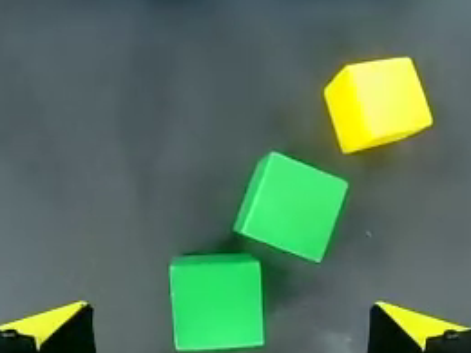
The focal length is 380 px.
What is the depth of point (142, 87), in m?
0.15
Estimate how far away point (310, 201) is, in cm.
12.3
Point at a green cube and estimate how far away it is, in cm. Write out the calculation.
Position in the image: (292, 205)
Opposite edges: (276, 247), (307, 164)
Size in pixels = sqrt((307 - 276)^2 + (247 - 164)^2) = 89 px
Real size: about 2.9 cm
Depth = focal length * real size / size in pixels = 380 * 2.9 / 89 = 12.4 cm
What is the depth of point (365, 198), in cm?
15.2
